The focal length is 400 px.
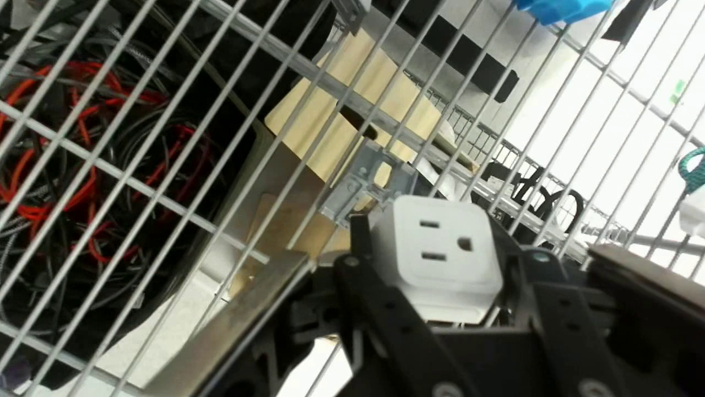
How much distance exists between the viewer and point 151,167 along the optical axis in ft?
1.262

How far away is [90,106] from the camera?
0.352 metres

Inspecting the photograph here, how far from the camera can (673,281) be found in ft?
0.372

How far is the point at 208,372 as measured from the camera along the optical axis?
8.0 centimetres

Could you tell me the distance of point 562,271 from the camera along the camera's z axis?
0.120 metres

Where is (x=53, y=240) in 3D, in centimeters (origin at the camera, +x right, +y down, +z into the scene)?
(-27.0, 3.7, 36.4)

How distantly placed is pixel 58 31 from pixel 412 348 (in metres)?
0.371

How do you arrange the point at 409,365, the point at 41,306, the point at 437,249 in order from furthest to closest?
the point at 41,306 → the point at 437,249 → the point at 409,365

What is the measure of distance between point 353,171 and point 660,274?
6.20 inches

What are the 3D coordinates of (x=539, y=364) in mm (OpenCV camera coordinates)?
(38, 34, 84)

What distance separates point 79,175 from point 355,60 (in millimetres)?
298

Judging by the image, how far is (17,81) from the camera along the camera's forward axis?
297 millimetres

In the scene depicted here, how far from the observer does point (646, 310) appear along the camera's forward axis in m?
0.104

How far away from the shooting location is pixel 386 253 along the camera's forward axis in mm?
142

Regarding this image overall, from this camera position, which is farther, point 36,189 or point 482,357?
point 36,189

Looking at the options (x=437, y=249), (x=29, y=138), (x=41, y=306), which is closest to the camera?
(x=437, y=249)

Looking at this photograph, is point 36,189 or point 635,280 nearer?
point 635,280

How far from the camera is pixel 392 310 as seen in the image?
3.66 inches

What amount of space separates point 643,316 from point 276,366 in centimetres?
9.7

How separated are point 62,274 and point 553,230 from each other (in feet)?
1.041

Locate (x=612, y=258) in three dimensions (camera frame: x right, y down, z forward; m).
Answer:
(0.078, 0.018, 0.122)

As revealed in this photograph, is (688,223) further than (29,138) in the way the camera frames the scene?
No

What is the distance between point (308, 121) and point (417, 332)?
375mm
